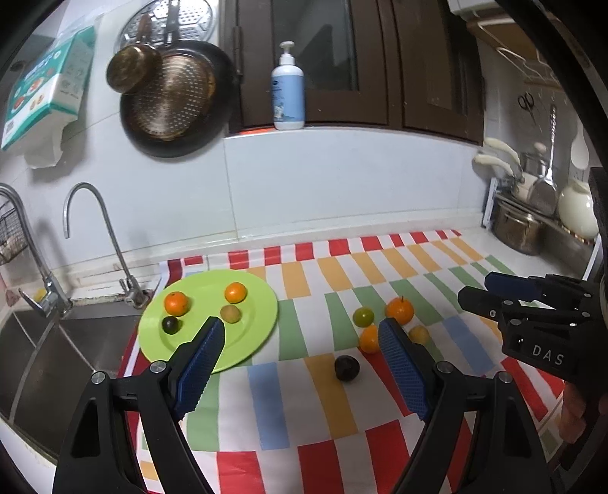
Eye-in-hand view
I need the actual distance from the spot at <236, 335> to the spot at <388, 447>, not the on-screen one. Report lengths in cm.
24 cm
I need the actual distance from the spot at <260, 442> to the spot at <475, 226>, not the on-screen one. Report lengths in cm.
77 cm
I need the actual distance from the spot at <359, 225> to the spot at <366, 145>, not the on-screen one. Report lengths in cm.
18 cm
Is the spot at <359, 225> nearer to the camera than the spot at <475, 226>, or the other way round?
the spot at <359, 225>
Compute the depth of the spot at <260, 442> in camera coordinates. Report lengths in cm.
17 cm
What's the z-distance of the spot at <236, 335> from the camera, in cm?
30 cm
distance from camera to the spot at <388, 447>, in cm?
16 cm
